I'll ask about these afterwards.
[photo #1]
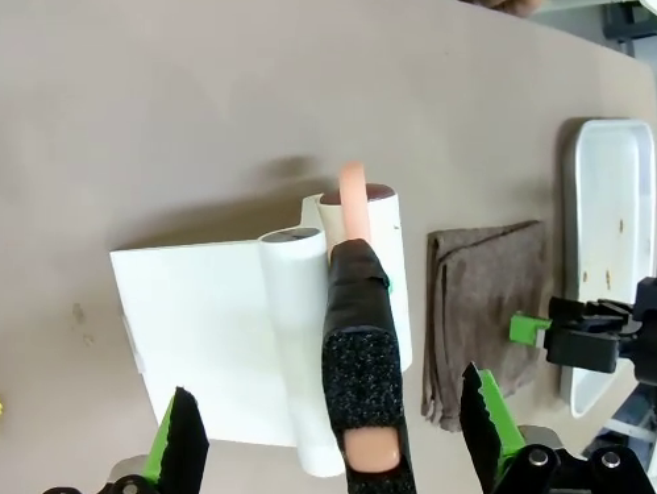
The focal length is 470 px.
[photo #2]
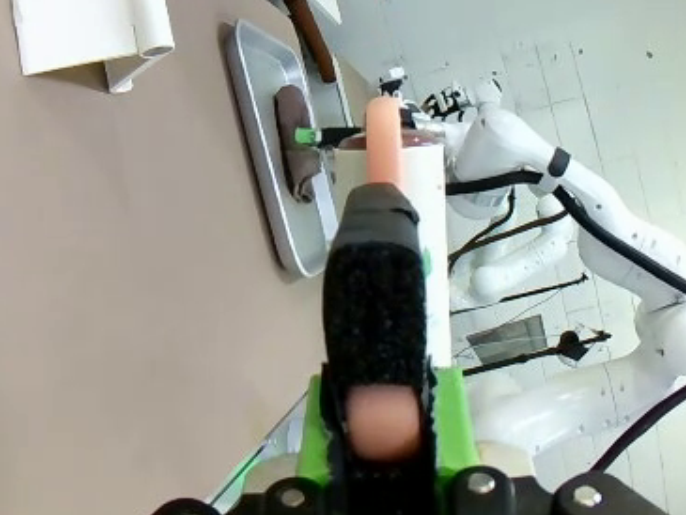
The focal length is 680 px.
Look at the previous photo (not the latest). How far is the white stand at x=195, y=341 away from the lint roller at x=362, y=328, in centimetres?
12.2
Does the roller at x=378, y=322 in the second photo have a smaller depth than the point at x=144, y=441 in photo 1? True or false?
True
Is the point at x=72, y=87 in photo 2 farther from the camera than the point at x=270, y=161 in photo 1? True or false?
True
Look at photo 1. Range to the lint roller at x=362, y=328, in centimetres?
11.5
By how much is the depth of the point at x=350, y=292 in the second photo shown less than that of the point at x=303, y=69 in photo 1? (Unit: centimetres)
16.3
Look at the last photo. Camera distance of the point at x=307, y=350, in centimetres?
91.6
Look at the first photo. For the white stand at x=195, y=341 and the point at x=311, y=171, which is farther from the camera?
point at x=311, y=171
